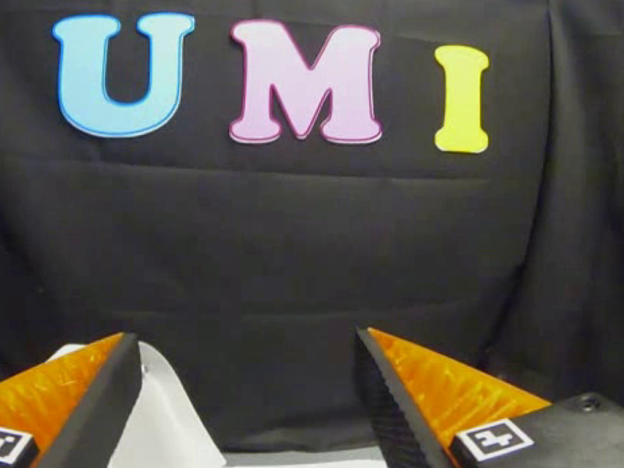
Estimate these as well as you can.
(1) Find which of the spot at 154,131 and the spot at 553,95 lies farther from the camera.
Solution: The spot at 553,95
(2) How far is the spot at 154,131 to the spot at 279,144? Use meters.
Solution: Roughly 0.277m
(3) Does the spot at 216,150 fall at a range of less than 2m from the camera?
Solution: Yes
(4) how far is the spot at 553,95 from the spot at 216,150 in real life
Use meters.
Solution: Roughly 1.008m
